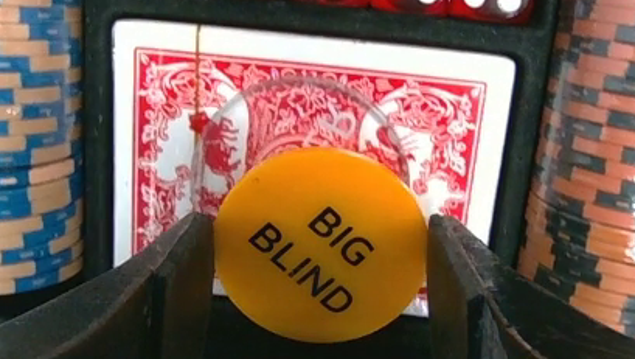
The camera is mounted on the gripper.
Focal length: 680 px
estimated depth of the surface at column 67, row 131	0.152 m
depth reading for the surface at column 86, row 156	0.161 m
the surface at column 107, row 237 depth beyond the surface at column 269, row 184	0.023 m
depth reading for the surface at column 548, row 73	0.145 m
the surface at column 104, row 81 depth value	0.155 m
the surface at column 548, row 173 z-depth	0.143 m
